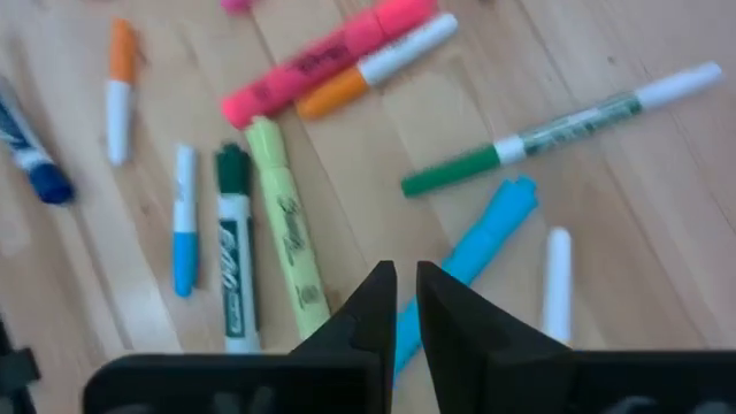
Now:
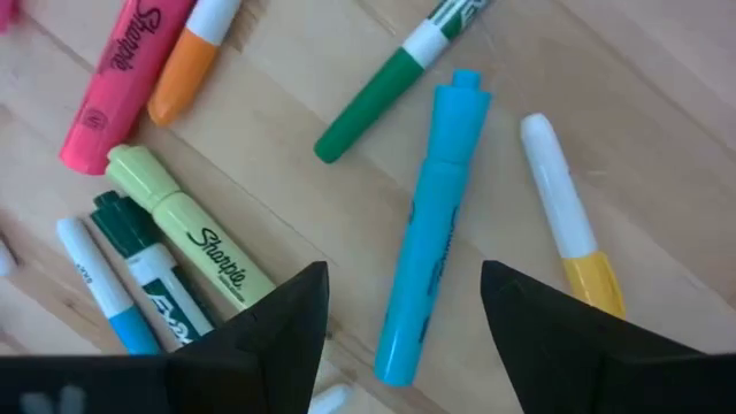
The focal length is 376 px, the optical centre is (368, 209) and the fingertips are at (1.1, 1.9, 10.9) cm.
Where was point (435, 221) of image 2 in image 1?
[463, 270]
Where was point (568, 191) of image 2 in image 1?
[563, 289]
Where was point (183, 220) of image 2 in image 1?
[281, 187]
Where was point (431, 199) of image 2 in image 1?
[467, 254]
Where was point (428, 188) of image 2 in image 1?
[469, 245]
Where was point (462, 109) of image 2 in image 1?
[516, 203]
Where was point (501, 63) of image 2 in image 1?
[553, 185]
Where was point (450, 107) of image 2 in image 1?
[508, 197]
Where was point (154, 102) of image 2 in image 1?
[305, 101]
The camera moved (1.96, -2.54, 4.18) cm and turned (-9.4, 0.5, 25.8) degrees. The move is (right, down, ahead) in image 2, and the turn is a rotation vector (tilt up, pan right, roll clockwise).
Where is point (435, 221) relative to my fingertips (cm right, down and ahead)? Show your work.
In image 1: (463, 270)
Lens distortion: small
Without the rotation = (463, 270) rotated by (9.4, -0.5, -25.8) degrees = (463, 164)
Shift in y = 164 - 221 = -57 px
Pixels from centre = 164 - 209 = -45 px
Depth = (focal length * move down - pixels from centre * move ahead) / shift = (376 * (-2.54) - (-45) * 4.18) / (-57) = (-955.04 - (-188.1)) / (-57) = -766.94 / (-57) = 13.5 cm
Right of the camera = (x - centre x) * depth / focal length = (435 - 368) * 13.5 / 376 = 2.4 cm
Down from the camera = (y - centre y) * depth / focal length = (221 - 209) * 13.5 / 376 = 0.4 cm
From the fingertips = (right, down, depth) - fingertips = (2.4, 0.4, 13.5) - (1.1, 1.9, 10.9) = (1.3, -1.5, 2.6) cm
Is that point where the fingertips would close? no
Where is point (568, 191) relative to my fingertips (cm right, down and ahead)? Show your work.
In image 1: (563, 289)
Lens distortion: small
Without the rotation = (563, 289) rotated by (9.4, -0.5, -25.8) degrees = (560, 137)
Shift in y = 137 - 191 = -54 px
Pixels from centre = 137 - 209 = -72 px
Depth = (focal length * move down - pixels from centre * move ahead) / shift = (376 * (-2.54) - (-72) * 4.18) / (-54) = (-955.04 - (-300.96)) / (-54) = -654.08 / (-54) = 12.1 cm
Right of the camera = (x - centre x) * depth / focal length = (568 - 368) * 12.1 / 376 = 6.4 cm
Down from the camera = (y - centre y) * depth / focal length = (191 - 209) * 12.1 / 376 = -0.6 cm
From the fingertips = (right, down, depth) - fingertips = (6.4, -0.6, 12.1) - (1.1, 1.9, 10.9) = (5.3, -2.5, 1.2) cm
Is that point where the fingertips would close? no
